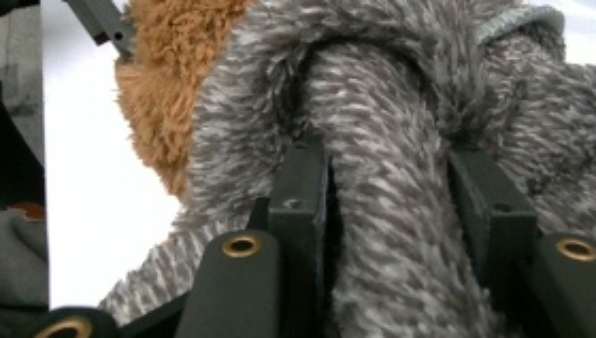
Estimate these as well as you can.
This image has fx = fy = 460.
[INFO] point (305, 137) range from camera: 96 mm
[INFO] point (313, 58) range from camera: 94 mm
[INFO] depth at point (469, 319): 66 mm
[INFO] front-most of point (288, 196), point (173, 32): point (288, 196)
[INFO] point (313, 58) / point (392, 196) distance: 35 mm
